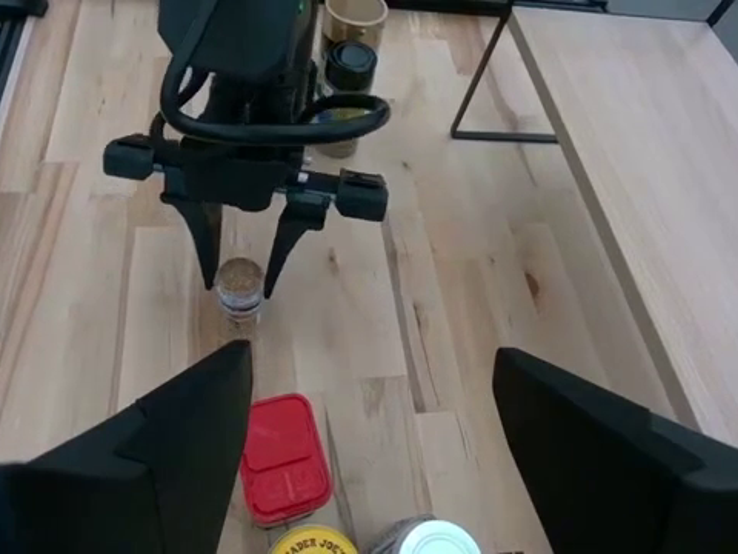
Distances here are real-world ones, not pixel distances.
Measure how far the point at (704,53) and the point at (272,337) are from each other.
449 mm

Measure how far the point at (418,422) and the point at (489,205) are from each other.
240 mm

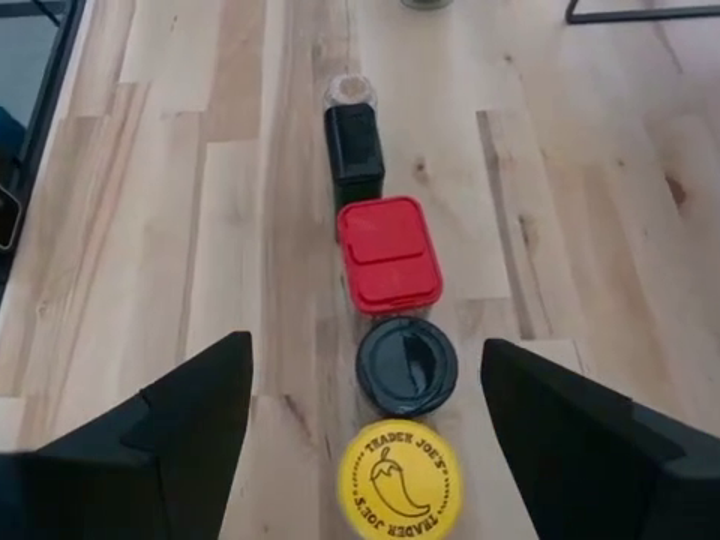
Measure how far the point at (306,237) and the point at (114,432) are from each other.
300 mm

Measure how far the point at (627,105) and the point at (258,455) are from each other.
393 mm

